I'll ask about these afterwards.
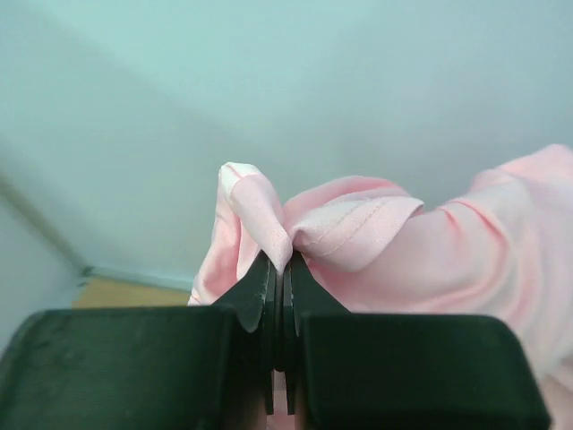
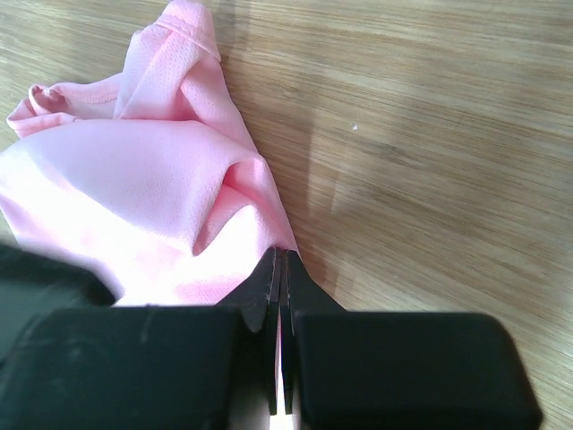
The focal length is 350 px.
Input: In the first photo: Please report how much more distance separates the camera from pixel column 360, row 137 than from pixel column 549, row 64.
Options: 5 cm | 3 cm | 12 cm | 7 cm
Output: 12 cm
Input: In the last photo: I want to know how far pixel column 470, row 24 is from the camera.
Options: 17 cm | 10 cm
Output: 10 cm
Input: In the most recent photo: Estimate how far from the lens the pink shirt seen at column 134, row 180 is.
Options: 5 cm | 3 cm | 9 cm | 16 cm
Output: 16 cm
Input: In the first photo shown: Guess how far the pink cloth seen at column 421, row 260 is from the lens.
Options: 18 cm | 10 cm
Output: 18 cm
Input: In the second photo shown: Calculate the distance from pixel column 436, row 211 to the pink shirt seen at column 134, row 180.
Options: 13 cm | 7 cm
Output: 13 cm
